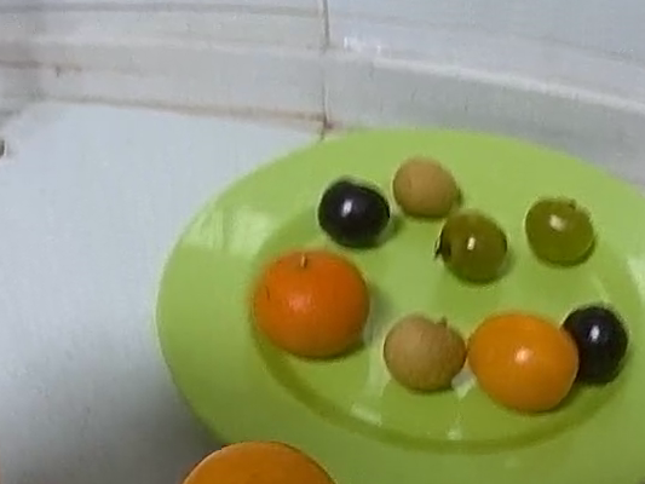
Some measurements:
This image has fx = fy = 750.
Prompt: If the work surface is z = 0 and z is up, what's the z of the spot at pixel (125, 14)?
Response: It's 2.2in up.

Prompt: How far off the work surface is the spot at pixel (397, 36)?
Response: Its height is 2.1in.

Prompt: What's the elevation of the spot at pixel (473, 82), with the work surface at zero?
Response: Its height is 1.6in.

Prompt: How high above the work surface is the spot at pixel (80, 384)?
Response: It's 0.0in up.

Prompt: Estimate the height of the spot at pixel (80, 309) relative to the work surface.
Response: It's 0.0in up.

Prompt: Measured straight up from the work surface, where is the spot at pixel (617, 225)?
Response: It's 0.6in up.

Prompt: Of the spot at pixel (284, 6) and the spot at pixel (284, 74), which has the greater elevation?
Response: It's the spot at pixel (284, 6).

